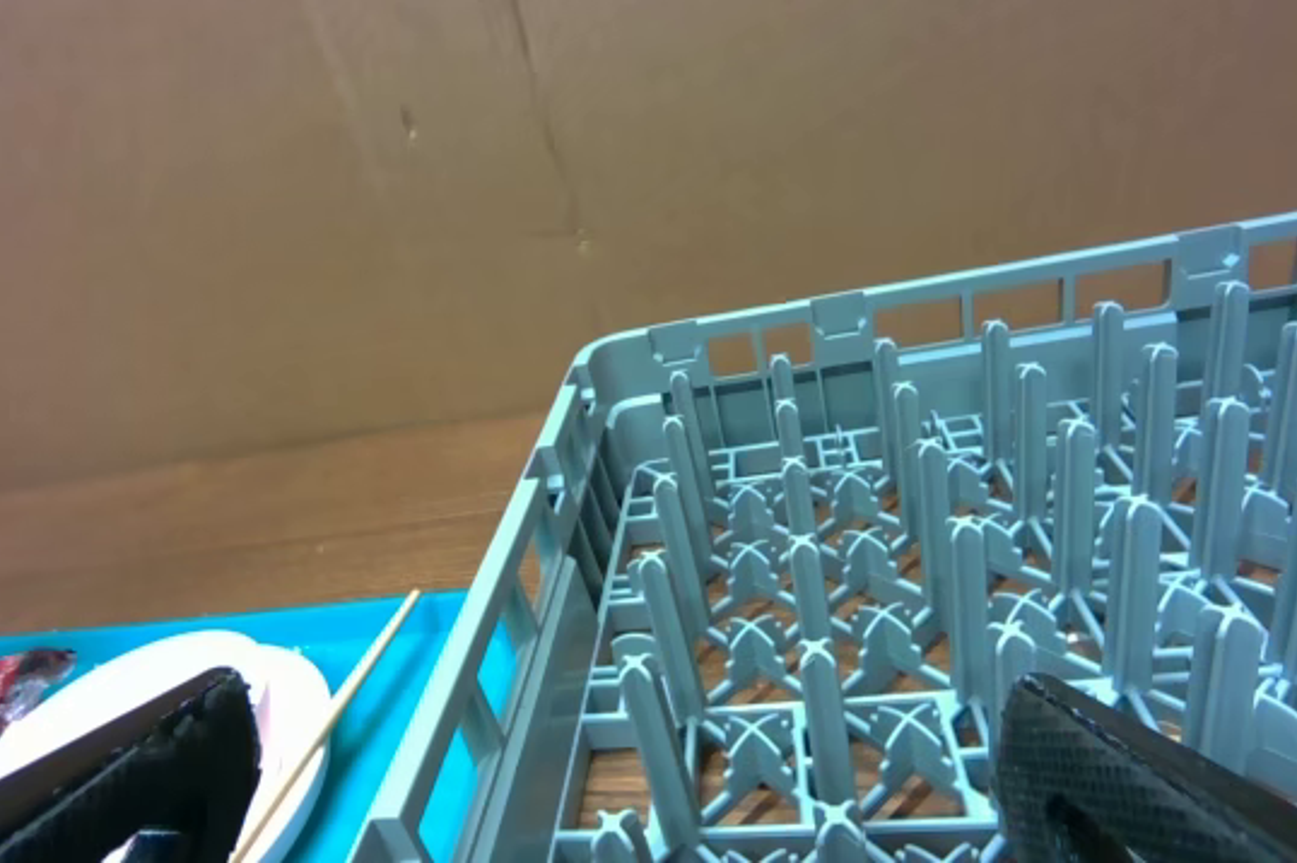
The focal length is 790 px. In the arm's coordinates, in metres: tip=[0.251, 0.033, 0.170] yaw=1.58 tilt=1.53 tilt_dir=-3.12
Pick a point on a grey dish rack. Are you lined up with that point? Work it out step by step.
Grey dish rack: pixel (1078, 500)
Going straight down, the gripper lands: below the image
Gap right in the image ≈ 0.151 m
Gap up in the image ≈ 0.190 m
Image right, in the arm's axes = (cos(yaw), sin(yaw)) = (cos(1.58), sin(1.58)) = (-0.009, 1.000)
Image up, in the arm's axes = (-sin(yaw), cos(yaw)) = (-1.000, -0.009)
Move = gap right · image right + gap up · image up = 0.151 · (-0.009, 1.000) + 0.190 · (-1.000, -0.009) = (-0.191, 0.149) m
Target = tip + move = (0.251, 0.033) + (-0.191, 0.149) = (0.060, 0.182) m
Length of the move = √((-0.191)² + 0.149²) = 0.242 m
Lined up (within 0.02 m)? 0.242 ≥ 0.02, so no
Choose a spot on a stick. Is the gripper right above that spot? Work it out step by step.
Stick: pixel (394, 625)
Going straight down, the gripper lands: below the image
Gap right in the image ≈ -0.158 m
Gap up in the image ≈ 0.233 m
Image right, in the arm's axes = (cos(yaw), sin(yaw)) = (cos(1.58), sin(1.58)) = (-0.009, 1.000)
Image up, in the arm's axes = (-sin(yaw), cos(yaw)) = (-1.000, -0.009)
Move = gap right · image right + gap up · image up = -0.158 · (-0.009, 1.000) + 0.233 · (-1.000, -0.009) = (-0.232, -0.160) m
Target = tip + move = (0.251, 0.033) + (-0.232, -0.160) = (0.019, -0.127) m
Length of the move = √((-0.232)² + (-0.160)²) = 0.282 m
Lined up (within 0.02 m)? 0.282 ≥ 0.02, so no
